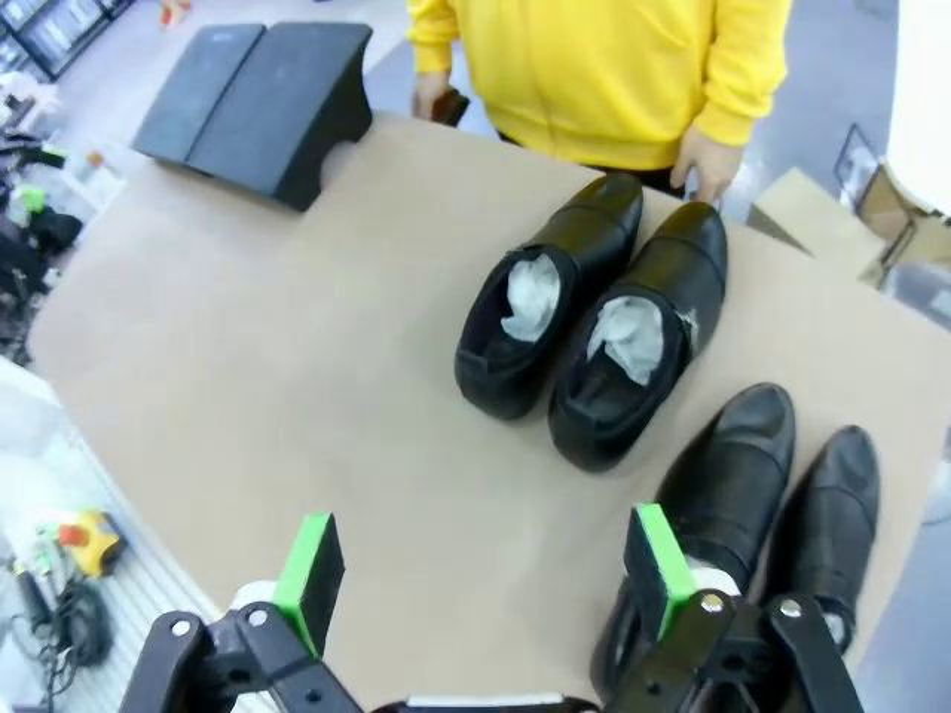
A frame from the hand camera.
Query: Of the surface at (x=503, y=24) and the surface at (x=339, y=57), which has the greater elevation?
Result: the surface at (x=339, y=57)
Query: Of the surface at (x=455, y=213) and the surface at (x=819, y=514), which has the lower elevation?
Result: the surface at (x=455, y=213)
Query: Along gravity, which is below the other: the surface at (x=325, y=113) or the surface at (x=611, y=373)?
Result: the surface at (x=611, y=373)
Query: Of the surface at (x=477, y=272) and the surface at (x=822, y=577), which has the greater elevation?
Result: the surface at (x=822, y=577)
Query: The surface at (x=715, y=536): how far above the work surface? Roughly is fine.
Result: 3 in
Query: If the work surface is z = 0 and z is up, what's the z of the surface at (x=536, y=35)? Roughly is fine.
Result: 3 in
